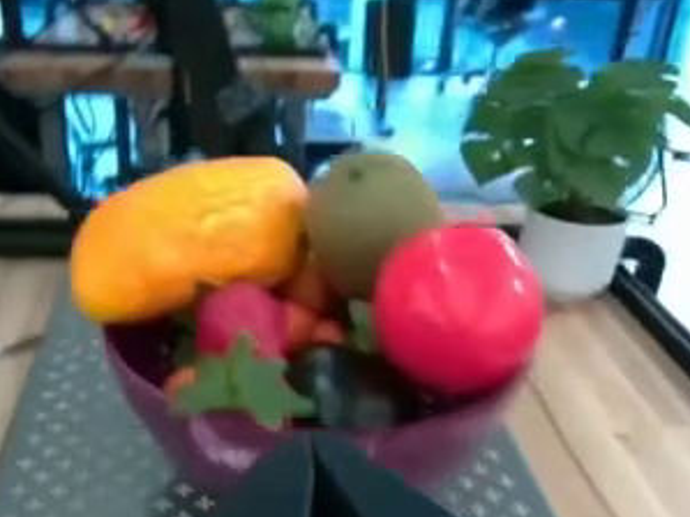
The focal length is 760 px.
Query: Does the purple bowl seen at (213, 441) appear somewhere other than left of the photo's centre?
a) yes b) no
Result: b
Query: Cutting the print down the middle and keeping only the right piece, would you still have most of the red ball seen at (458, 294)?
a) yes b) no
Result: a
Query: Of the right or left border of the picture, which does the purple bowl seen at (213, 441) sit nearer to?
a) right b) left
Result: b
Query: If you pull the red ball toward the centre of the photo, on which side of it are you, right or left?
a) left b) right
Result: a
